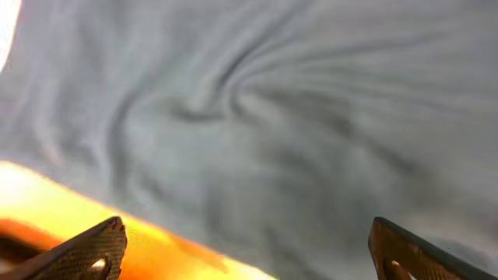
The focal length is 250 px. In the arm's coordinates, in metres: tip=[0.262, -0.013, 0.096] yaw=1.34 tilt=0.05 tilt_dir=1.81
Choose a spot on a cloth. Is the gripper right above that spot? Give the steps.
Cloth: at (263, 120)
Going straight down, the gripper lands at: (242, 124)
Error right in the image: about 0.016 m
Error up in the image: about 0.003 m
Image right, in the arm's axes = (cos(yaw), sin(yaw)) = (cos(1.34), sin(1.34)) = (0.229, 0.973)
Image up, in the arm's axes = (-sin(yaw), cos(yaw)) = (-0.973, 0.229)
Move = error right * image right + error up * image up = 0.016 * (0.229, 0.973) + 0.003 * (-0.973, 0.229) = (0.001, 0.016) m
Target = tip + move = (0.262, -0.013) + (0.001, 0.016) = (0.263, 0.003) m
Distance to move = sqrt(0.001^2 + 0.016^2) = 0.016 m
Lined up (within 0.02 m)? 0.016 < 0.02, so yes
